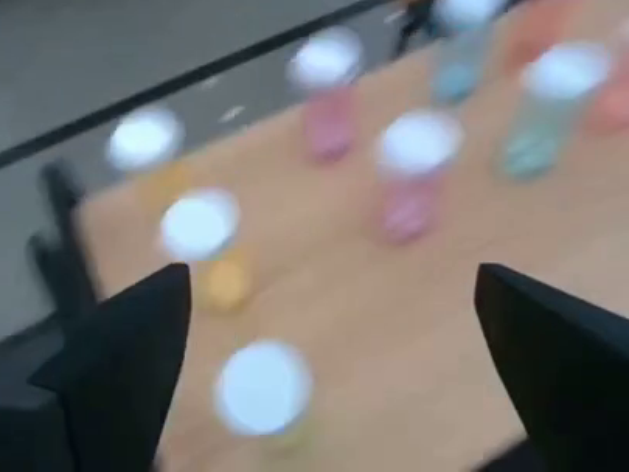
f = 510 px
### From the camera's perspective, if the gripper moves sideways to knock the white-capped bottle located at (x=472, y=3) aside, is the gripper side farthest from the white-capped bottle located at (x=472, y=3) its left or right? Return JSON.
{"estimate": "left"}

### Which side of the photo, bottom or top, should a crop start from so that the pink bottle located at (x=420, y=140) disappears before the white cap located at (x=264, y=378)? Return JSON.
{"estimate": "top"}

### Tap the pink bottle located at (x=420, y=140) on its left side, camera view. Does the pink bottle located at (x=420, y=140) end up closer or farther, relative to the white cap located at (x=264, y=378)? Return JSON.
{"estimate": "farther"}

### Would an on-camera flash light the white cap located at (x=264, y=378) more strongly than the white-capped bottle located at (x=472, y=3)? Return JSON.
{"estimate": "yes"}

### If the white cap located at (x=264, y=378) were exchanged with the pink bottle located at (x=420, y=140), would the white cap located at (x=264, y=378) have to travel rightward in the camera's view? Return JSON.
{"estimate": "yes"}

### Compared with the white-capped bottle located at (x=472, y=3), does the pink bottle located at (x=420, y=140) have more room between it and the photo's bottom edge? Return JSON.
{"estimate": "no"}

